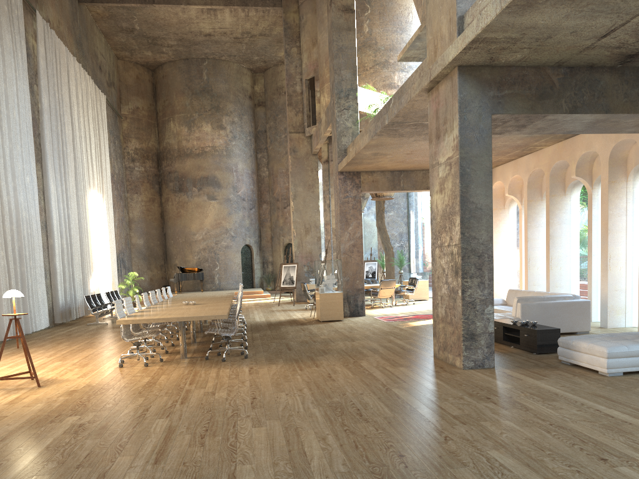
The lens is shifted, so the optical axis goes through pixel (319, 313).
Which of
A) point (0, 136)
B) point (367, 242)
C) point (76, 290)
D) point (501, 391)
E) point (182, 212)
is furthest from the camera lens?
point (367, 242)

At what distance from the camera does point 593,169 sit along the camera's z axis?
445 inches

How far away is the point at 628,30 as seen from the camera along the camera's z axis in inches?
235

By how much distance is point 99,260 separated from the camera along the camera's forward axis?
20.1 meters

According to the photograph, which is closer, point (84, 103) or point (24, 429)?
point (24, 429)

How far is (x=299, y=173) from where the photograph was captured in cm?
2115

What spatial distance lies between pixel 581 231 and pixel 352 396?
1303 inches

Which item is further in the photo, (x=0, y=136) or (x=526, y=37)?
(x=0, y=136)

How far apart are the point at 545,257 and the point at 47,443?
11977 millimetres

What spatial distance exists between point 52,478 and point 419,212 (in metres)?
30.0

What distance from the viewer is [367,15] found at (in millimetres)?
16995

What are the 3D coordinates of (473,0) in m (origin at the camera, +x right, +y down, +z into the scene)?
(1.92, -3.88, 6.80)

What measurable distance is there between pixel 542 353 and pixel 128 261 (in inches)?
875

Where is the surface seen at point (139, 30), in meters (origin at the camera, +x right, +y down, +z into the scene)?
(-7.57, -11.92, 23.07)

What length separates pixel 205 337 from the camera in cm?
1162

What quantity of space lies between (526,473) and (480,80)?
17.0 ft

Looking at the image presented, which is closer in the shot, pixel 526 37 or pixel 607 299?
pixel 526 37

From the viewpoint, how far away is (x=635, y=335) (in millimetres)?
7042

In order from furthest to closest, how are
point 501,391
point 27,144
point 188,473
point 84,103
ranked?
1. point 84,103
2. point 27,144
3. point 501,391
4. point 188,473

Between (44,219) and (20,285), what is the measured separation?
9.83 feet

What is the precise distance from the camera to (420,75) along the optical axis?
333 inches

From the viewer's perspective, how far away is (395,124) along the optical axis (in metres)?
9.65

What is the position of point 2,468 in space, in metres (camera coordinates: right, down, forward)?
(-2.42, 1.18, 4.18)
